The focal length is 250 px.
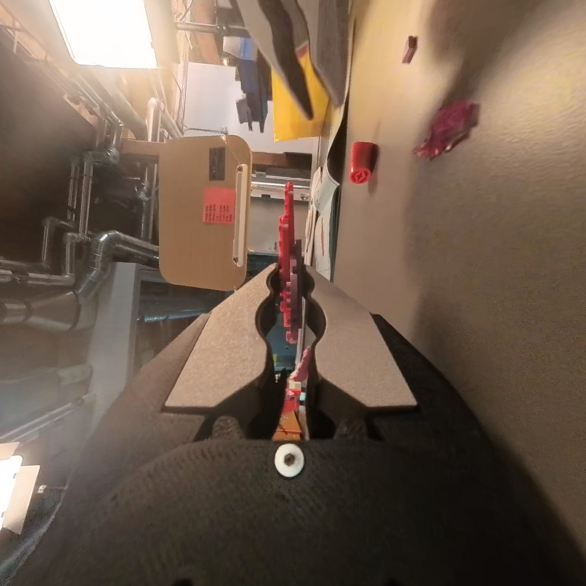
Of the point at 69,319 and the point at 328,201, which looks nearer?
the point at 328,201

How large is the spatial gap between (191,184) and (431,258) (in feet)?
1.97

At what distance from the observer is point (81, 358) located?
2766mm

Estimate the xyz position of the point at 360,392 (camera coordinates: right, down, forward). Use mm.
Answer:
(19, 27, 67)

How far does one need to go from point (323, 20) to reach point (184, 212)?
540mm

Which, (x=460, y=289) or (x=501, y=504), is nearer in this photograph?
(x=501, y=504)

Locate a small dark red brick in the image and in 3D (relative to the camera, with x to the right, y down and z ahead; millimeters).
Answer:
(410,49), at (62, -130, 131)

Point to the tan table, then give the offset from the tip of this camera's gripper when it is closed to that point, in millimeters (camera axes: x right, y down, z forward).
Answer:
(475, 285), offset (57, 13, -75)

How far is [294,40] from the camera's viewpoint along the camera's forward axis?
6.01 inches

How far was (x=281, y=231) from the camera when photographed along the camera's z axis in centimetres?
12.8

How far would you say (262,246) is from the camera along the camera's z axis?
431.0cm

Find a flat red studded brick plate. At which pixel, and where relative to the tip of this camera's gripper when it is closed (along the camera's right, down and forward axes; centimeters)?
[287, 222], offset (-0.3, -2.2, -2.3)

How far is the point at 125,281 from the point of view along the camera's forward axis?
2802 mm

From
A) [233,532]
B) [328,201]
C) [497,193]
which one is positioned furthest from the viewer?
[328,201]

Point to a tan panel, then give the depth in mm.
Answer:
[203,212], 572 mm

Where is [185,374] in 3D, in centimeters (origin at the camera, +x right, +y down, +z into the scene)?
(-3.2, 2.4, 7.2)

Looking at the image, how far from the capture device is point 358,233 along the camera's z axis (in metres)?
0.21

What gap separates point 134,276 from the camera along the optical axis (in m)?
2.81

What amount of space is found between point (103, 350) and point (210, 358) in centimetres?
349.1

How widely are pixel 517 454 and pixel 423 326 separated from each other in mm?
50

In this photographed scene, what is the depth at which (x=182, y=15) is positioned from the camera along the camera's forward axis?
173.68 inches
